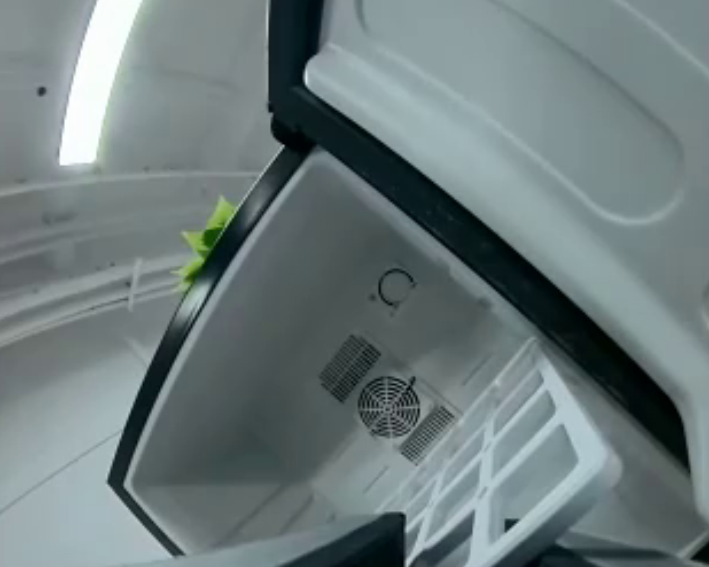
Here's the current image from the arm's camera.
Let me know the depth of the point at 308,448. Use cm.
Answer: 42.1cm
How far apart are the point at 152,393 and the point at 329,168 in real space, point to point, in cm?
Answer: 23.6cm
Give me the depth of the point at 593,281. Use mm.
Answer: 100mm
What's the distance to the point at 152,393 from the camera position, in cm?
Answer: 29.2cm
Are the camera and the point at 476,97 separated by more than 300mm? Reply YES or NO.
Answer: NO
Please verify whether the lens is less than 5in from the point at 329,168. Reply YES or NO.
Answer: NO
